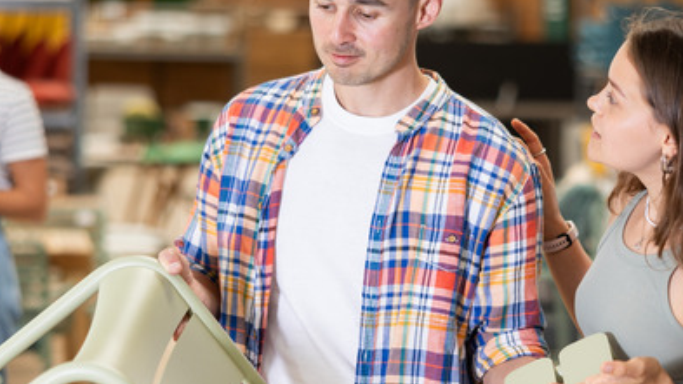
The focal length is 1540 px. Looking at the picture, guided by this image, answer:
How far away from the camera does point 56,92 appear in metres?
6.57

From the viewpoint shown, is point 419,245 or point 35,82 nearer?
point 419,245

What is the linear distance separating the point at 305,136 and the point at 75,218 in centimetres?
392

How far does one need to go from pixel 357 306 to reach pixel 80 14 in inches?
193

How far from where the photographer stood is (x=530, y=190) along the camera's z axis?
2.00 meters

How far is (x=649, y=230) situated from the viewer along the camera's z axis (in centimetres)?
195

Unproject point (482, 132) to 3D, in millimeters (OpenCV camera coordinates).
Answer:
(184, -77, 2016)

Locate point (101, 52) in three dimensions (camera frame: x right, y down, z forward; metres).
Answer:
(-2.14, -1.24, 13.88)

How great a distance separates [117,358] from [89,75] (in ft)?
44.9

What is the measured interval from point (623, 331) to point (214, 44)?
1200 cm

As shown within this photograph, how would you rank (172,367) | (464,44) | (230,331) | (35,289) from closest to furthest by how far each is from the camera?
(172,367), (230,331), (35,289), (464,44)

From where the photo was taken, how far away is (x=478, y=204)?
6.51 feet

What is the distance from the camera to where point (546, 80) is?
1371 centimetres

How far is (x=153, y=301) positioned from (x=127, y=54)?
40.8ft

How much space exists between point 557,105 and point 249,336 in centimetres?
1189

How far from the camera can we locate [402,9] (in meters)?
1.95

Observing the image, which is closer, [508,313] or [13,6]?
[508,313]

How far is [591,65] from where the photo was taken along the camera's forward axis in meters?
11.2

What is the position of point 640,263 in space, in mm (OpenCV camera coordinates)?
(374, 89, 1923)

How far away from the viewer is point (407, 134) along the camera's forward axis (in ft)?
6.57

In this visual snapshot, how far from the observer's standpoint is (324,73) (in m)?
2.09

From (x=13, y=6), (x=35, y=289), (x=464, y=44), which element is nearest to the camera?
(x=35, y=289)

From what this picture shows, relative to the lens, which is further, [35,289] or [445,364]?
[35,289]
